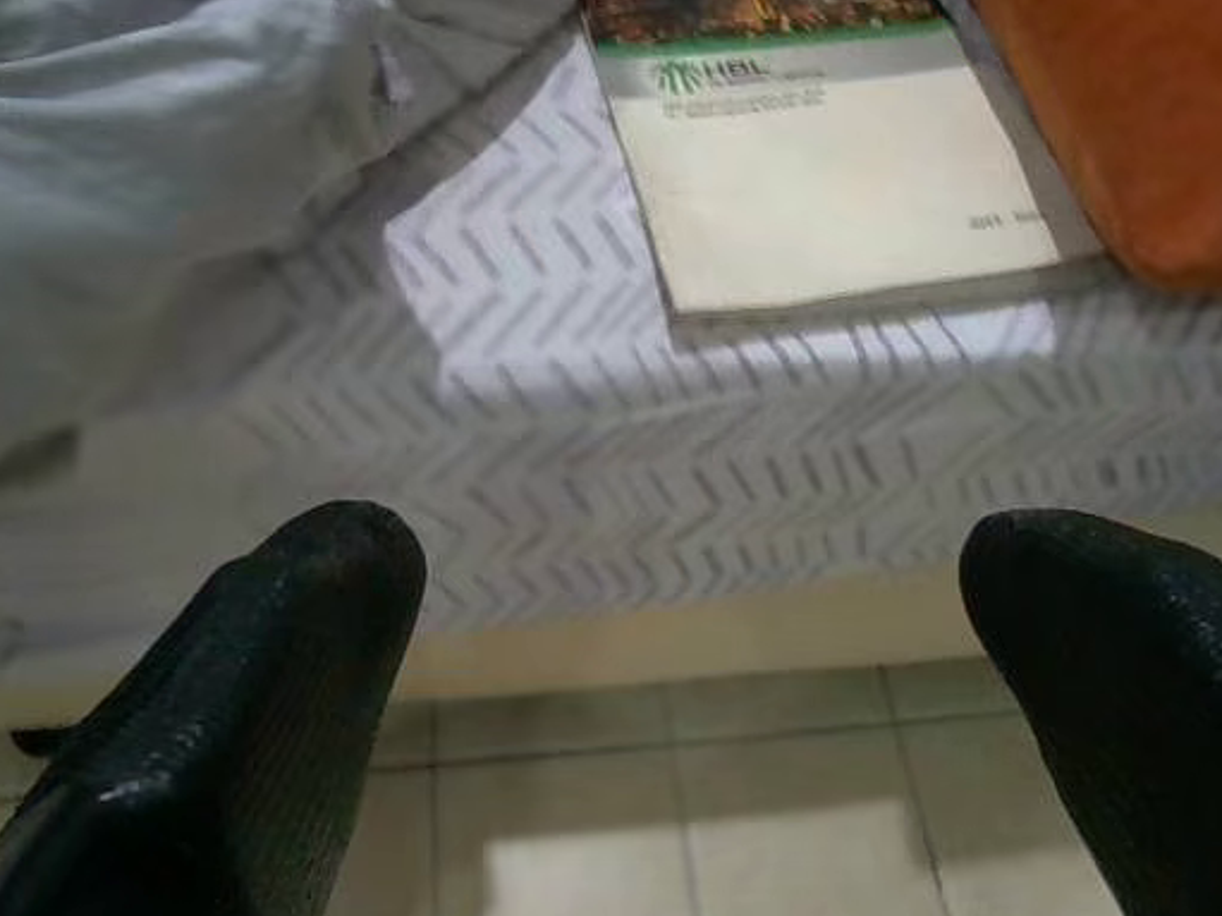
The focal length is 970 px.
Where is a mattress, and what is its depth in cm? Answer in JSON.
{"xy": [462, 359], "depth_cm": 40.2}
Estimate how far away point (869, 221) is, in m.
0.434
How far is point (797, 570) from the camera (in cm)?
54.3
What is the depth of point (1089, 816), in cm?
8.4
